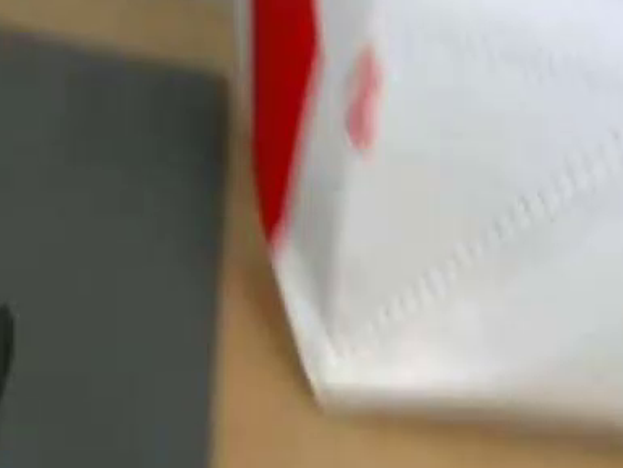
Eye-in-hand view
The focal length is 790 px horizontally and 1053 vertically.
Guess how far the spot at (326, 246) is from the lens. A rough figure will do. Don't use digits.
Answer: twenty-five centimetres
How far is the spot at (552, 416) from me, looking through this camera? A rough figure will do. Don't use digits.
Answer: twenty-seven centimetres
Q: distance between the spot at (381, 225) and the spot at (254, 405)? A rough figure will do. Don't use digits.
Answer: six centimetres
